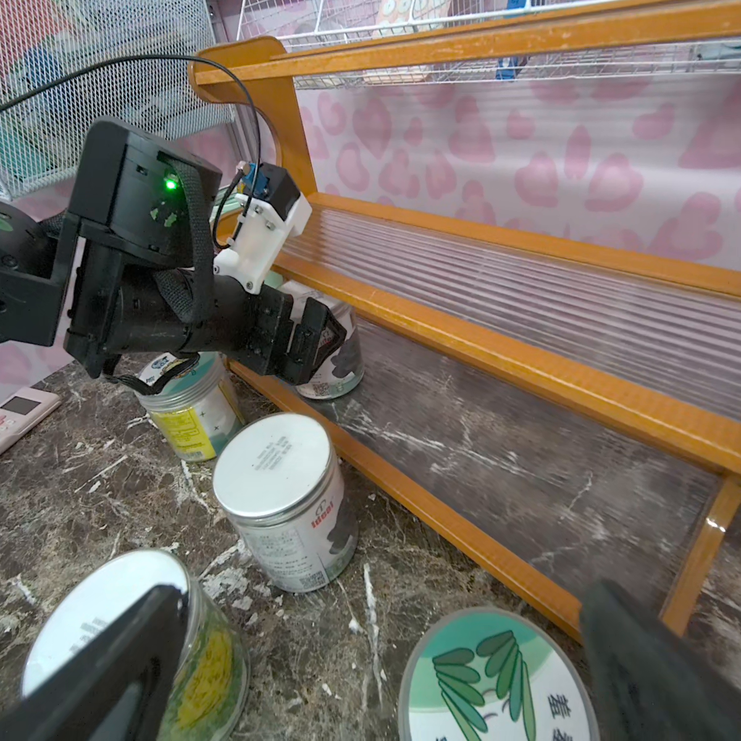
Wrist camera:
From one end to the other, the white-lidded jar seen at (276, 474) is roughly 126 mm.
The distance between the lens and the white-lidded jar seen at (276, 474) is 279 mm.
